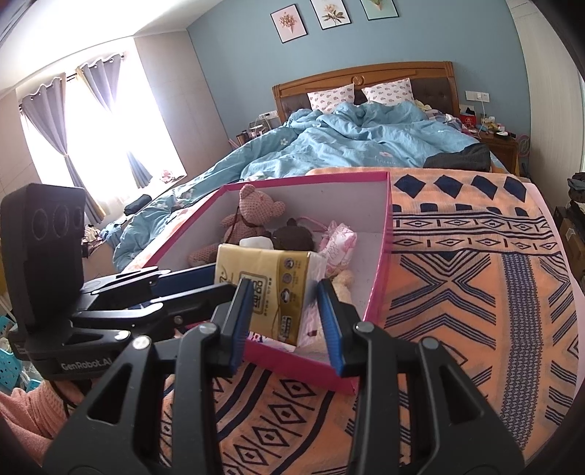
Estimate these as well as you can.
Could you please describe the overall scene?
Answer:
The scene shows a bedroom with an unmade bed covered in blue bedding, a wooden headboard and a curtained window on the left. In the foreground, black gripper equipment is positioned before an open bin containing soft items, which stands on a patterned rug.
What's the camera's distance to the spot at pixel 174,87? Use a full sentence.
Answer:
The estimated depth of the spot at pixel 174,87 from the camera is 6.9 feet.
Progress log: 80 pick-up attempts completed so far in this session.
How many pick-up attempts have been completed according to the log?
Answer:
According to the log, 80 pick-up attempts have been completed.
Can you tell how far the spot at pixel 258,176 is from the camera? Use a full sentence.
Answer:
The image puts the spot at pixel 258,176 at a depth of 3.0 feet.
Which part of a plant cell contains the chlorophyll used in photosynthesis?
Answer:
Chlorophyll is contained in the chloroplasts of a plant cell.
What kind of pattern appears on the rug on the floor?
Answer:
The rug has a pattern of dark zigzags, stripes and geometric shapes on a tan background.
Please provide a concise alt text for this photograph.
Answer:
A black robotic gripper reaches toward a gold-coloured object in front of an open pink bin of soft items in a bedroom.
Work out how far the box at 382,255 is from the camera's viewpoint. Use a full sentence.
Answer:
The depth at the box at 382,255 is 0.6 feet.
